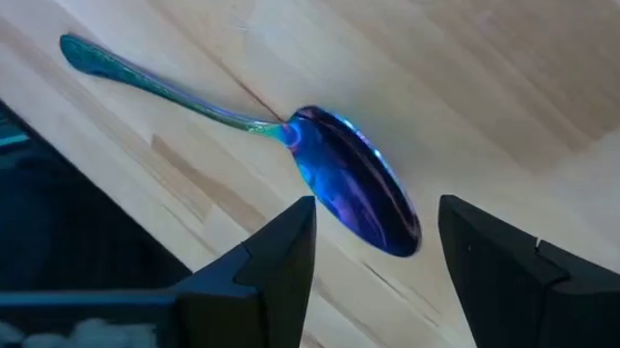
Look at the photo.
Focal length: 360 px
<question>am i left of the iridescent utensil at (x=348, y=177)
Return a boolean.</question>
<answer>False</answer>
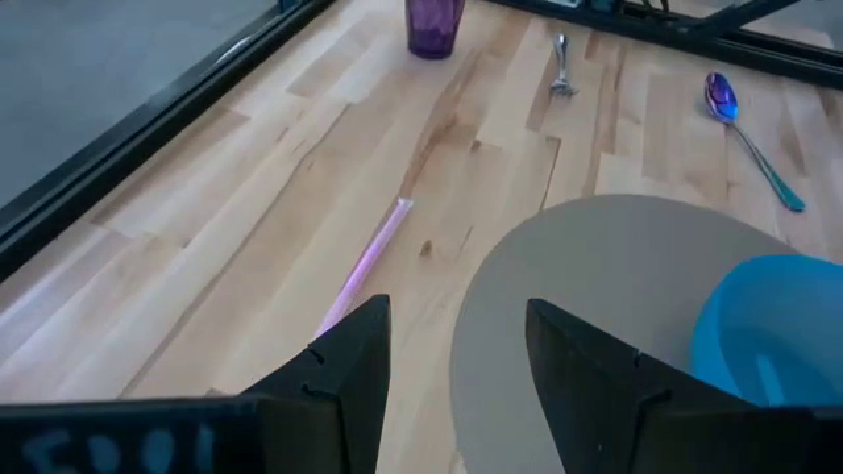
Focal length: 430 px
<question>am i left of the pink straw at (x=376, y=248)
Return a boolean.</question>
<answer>False</answer>
